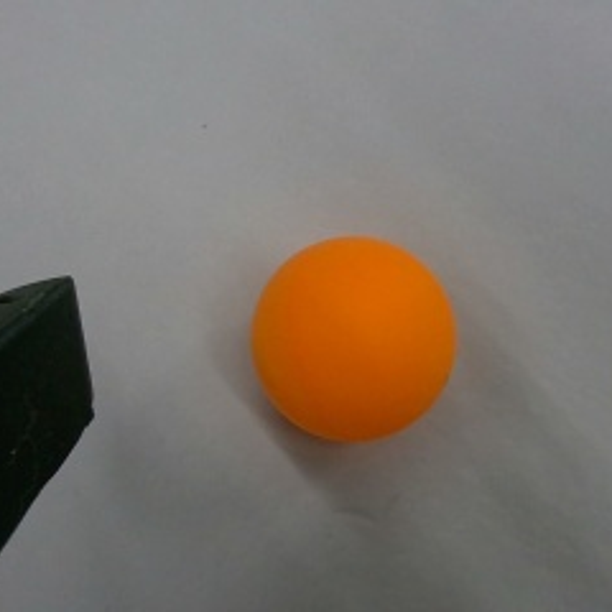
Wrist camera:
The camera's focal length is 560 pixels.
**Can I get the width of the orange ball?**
about 3.9cm

